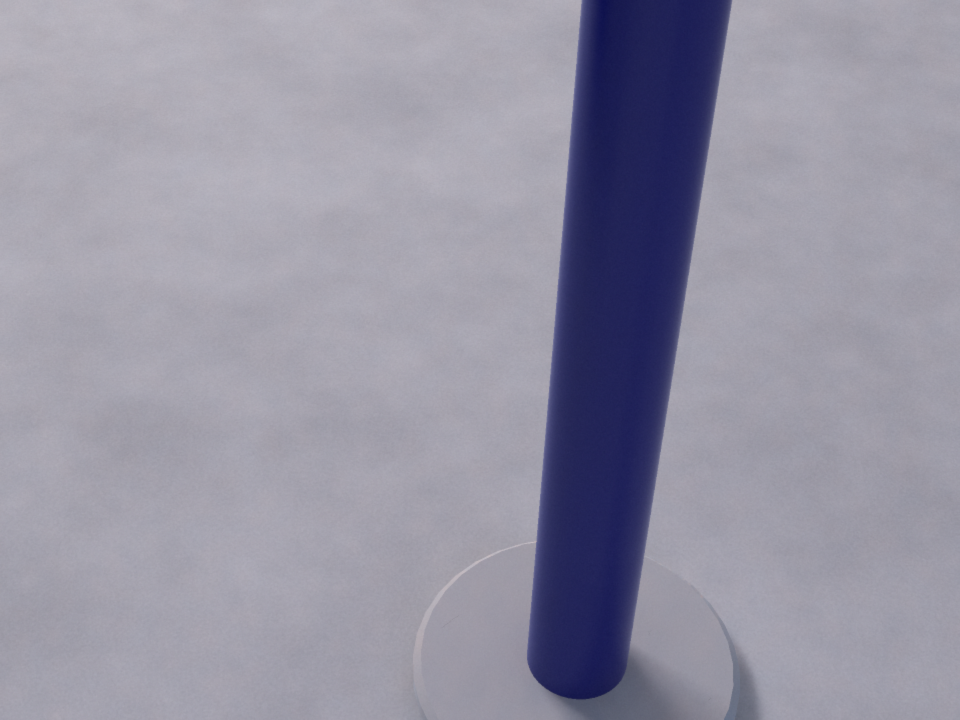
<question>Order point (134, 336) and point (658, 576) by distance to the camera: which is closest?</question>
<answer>The nearer to the camera, of point (134, 336) and point (658, 576), is point (658, 576).</answer>
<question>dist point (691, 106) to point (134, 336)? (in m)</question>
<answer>As the crow flies, point (691, 106) to point (134, 336) is 0.267 metres.</answer>
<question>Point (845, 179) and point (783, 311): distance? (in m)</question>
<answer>The straight-line distance between point (845, 179) and point (783, 311) is 0.086 metres.</answer>
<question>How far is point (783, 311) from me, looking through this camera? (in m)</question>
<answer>In camera coordinates, point (783, 311) has a depth of 0.491 metres.</answer>
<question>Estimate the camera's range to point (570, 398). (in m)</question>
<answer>In camera coordinates, point (570, 398) has a depth of 0.301 metres.</answer>
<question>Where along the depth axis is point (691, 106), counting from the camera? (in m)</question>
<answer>The distance from the camera to point (691, 106) is 0.252 metres.</answer>
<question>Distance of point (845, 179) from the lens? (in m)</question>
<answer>Looking through the camera, point (845, 179) is about 0.551 metres away.</answer>
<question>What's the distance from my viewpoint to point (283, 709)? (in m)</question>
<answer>The distance from the camera to point (283, 709) is 0.368 metres.</answer>
